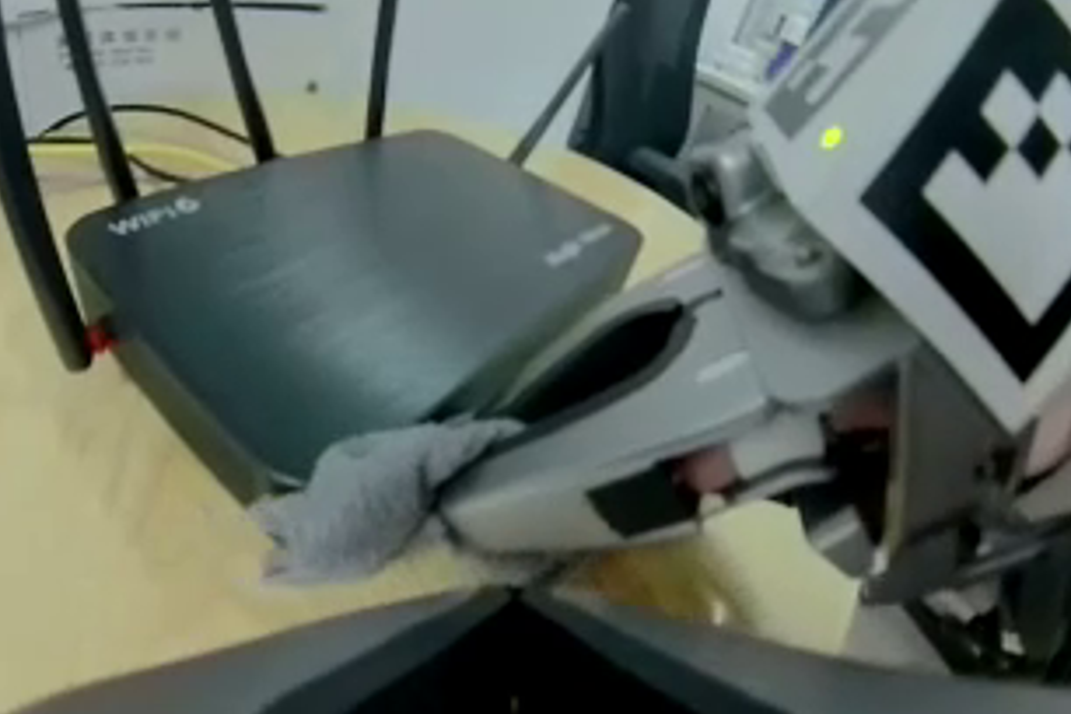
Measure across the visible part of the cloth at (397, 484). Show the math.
True span: about 7.8 cm
Edges: (272, 554), (513, 420)
Span in the image = sqrt((513 - 272)^2 + (554 - 420)^2) = 276 px
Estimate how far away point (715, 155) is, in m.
0.122
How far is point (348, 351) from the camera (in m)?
0.165
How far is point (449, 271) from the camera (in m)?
0.213
